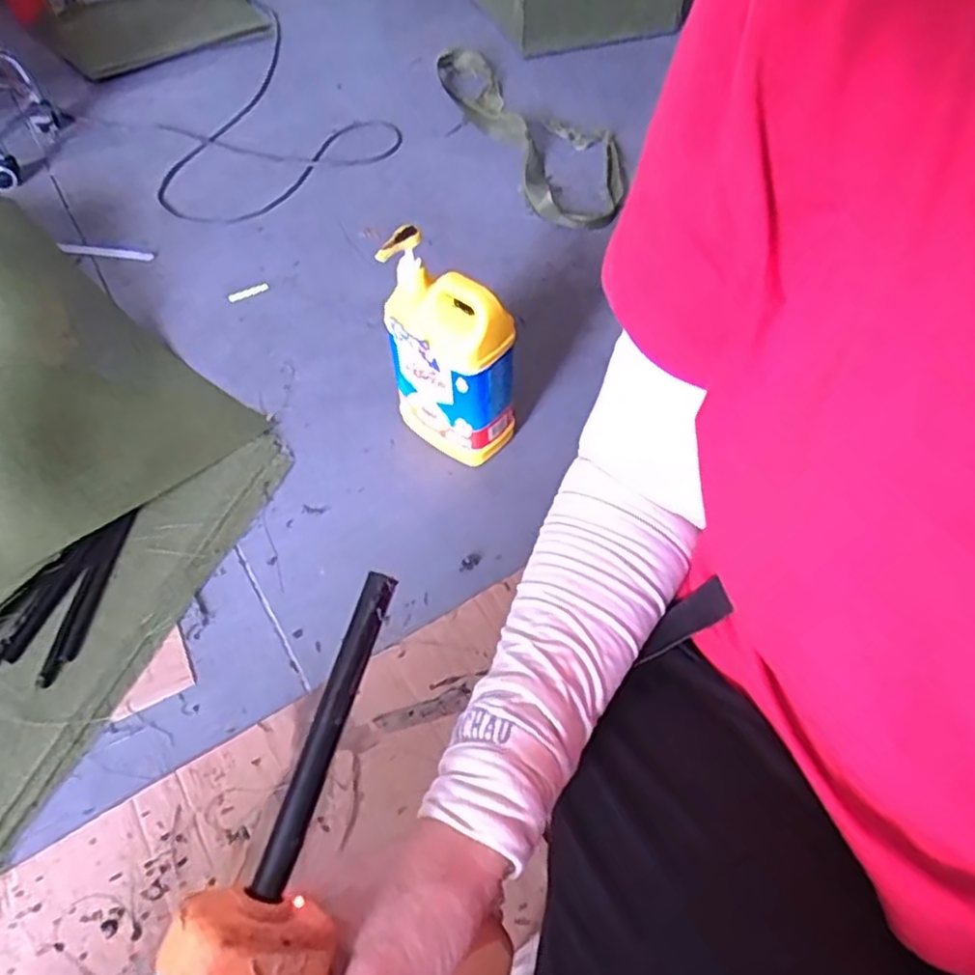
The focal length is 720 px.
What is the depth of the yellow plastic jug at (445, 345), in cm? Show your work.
Edge pixels: (415, 226), (459, 462)
Actual span ~ 28.7 cm
Apparent span = sqrt((459 - 415)**2 + (462 - 226)**2) = 240 px
Distance = focal length * actual span / apparent span = 720 * 28.7 / 240 = 86.1 cm
